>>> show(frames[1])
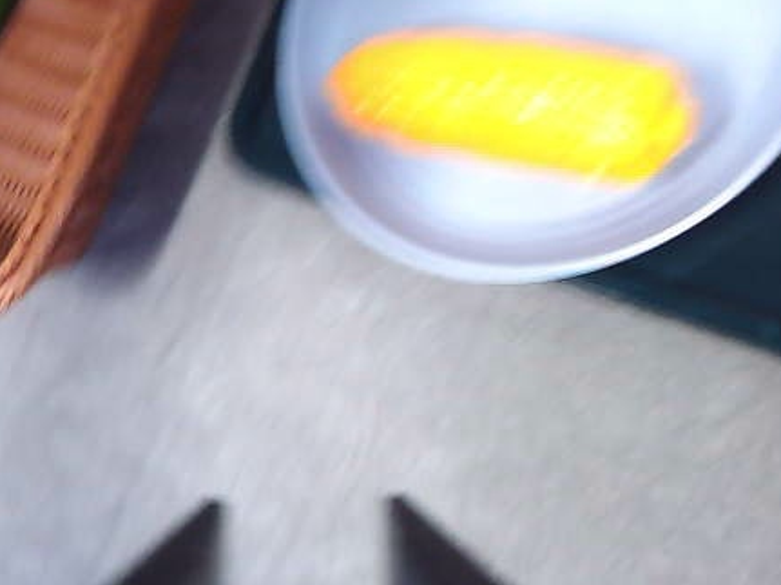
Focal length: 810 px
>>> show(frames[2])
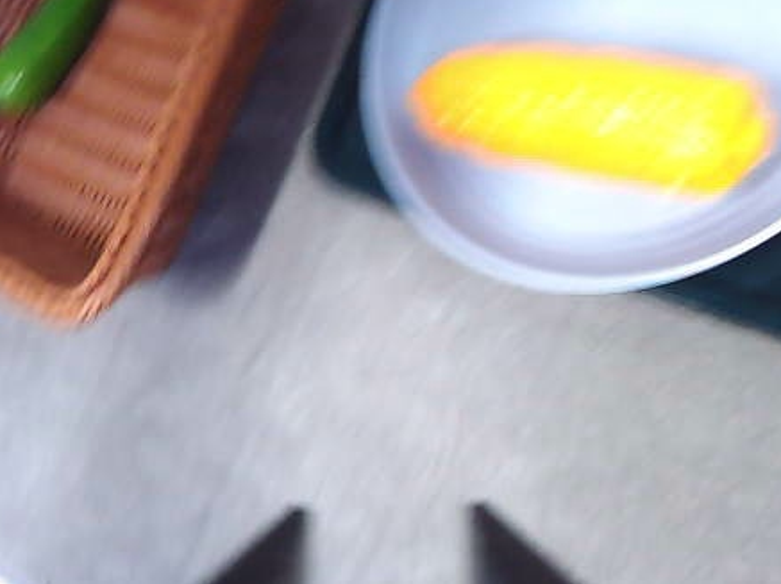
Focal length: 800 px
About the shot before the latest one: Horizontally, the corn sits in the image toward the right.
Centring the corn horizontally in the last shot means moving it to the left.
